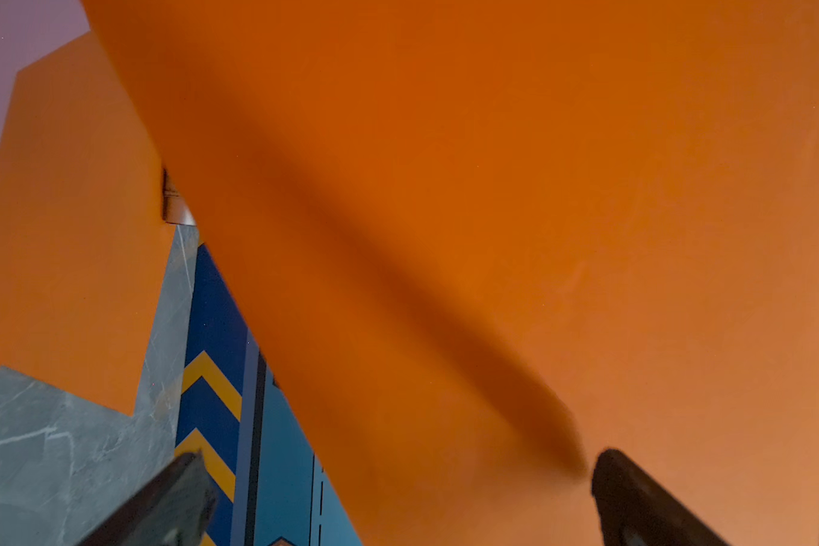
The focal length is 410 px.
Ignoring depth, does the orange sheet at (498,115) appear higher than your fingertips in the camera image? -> Yes.
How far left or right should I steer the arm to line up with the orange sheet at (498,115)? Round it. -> Right 0.02 m.
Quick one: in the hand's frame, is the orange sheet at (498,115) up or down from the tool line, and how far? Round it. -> Up 0.07 m.
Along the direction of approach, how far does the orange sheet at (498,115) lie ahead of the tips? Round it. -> 0.03 m.
